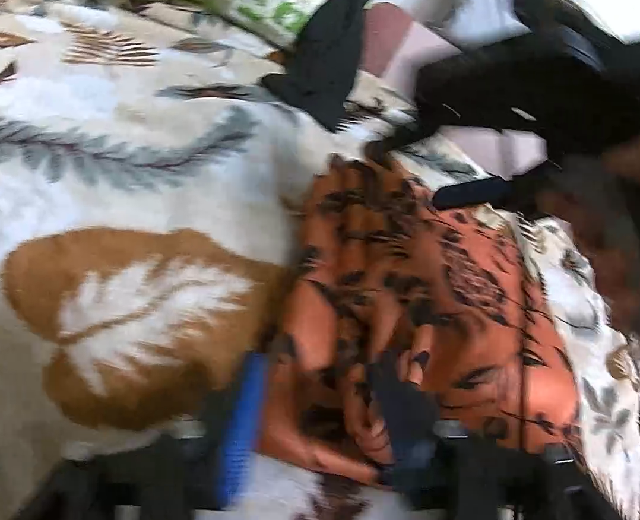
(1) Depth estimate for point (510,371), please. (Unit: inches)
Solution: 7.3 inches
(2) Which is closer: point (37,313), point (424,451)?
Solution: Point (424,451)
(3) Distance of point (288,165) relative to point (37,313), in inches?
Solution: 9.0 inches
